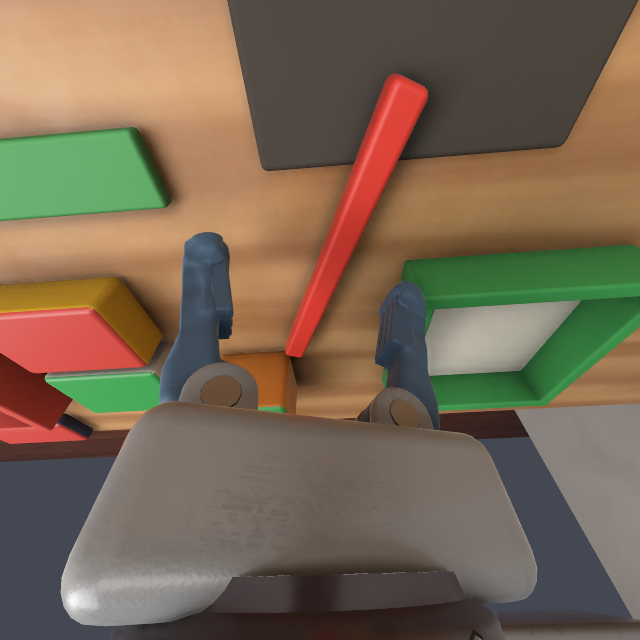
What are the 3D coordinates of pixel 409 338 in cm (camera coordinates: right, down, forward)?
(3.4, 0.7, 9.9)

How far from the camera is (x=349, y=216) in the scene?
11.5 centimetres

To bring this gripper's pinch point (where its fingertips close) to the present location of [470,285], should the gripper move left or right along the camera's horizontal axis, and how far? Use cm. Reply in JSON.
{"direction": "right", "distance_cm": 7.9}

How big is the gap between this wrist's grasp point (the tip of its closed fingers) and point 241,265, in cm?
5.3

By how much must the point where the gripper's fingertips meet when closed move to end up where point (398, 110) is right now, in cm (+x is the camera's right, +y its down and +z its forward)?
(3.0, -5.1, -3.3)

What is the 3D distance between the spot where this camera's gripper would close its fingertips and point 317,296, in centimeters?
2.9

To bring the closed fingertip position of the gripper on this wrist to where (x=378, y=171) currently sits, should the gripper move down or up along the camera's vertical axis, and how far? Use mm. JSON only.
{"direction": "up", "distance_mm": 38}

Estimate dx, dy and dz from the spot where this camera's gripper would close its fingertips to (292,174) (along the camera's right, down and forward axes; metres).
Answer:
(-0.009, -0.046, -0.004)

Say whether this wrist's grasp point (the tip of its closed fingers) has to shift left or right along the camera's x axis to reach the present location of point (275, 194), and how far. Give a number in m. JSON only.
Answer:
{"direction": "left", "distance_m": 0.017}

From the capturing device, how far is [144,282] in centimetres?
15.8

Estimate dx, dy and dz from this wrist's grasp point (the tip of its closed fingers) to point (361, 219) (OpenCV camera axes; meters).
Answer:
(0.022, -0.025, -0.005)

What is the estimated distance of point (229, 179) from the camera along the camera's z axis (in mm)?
118

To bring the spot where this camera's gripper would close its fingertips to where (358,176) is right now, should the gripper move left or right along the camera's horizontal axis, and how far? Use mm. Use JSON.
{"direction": "right", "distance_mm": 19}

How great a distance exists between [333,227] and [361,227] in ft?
0.043

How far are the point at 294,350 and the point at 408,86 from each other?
0.149 meters

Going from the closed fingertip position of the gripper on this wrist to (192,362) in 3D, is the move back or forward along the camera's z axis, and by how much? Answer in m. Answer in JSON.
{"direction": "back", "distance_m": 0.053}

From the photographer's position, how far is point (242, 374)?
68 millimetres

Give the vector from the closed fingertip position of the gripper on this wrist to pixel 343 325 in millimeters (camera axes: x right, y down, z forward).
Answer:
(21, 24, 69)

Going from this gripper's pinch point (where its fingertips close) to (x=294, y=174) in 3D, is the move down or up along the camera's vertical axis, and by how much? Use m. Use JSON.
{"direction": "up", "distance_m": 0.046}
